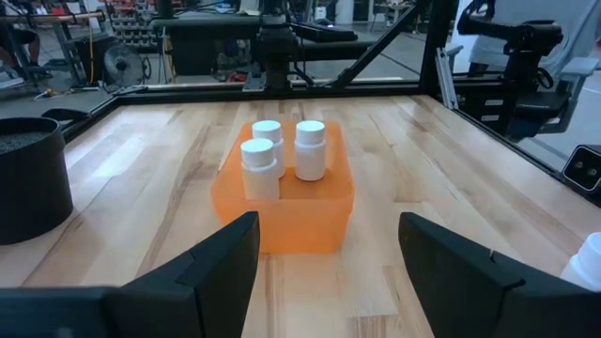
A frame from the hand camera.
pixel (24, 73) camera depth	325.8cm
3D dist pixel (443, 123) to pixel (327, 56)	48.2cm
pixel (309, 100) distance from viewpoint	71.3cm
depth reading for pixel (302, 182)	40.4cm
